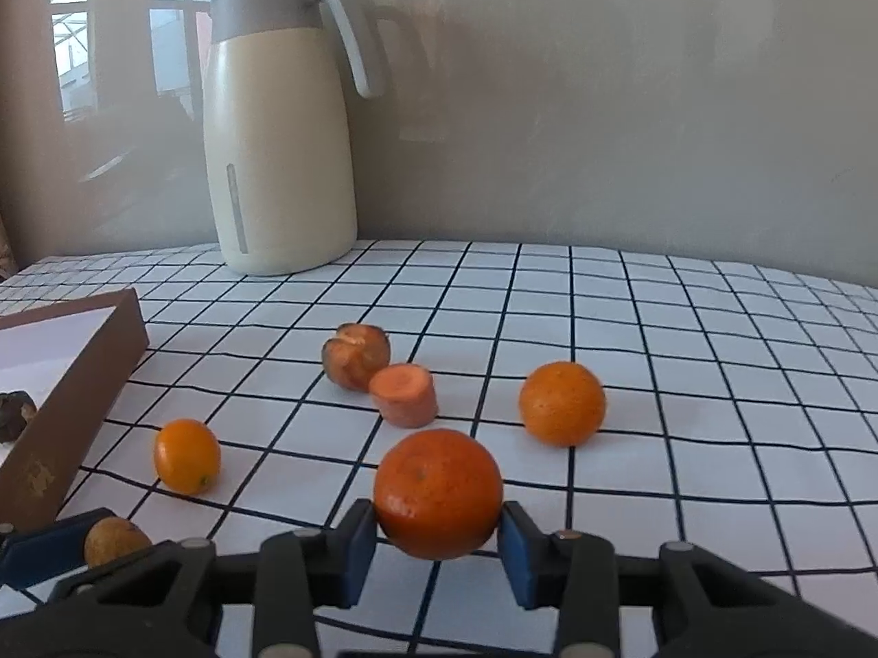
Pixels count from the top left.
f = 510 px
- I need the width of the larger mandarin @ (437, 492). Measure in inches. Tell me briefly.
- Maybe 1.4in.
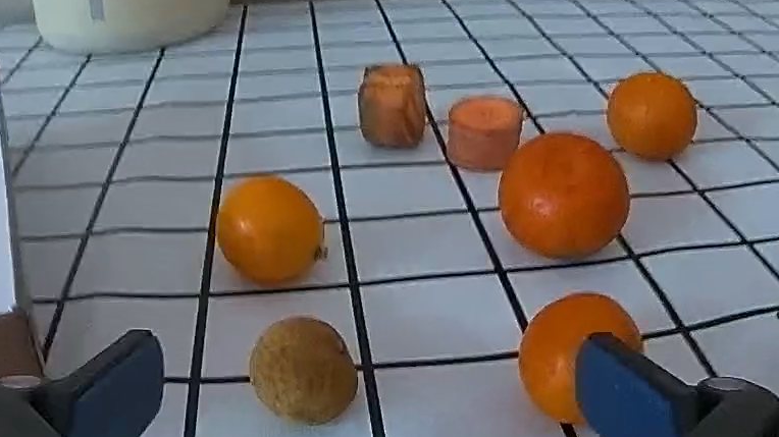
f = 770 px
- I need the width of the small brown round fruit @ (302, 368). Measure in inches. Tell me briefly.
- Maybe 1.0in.
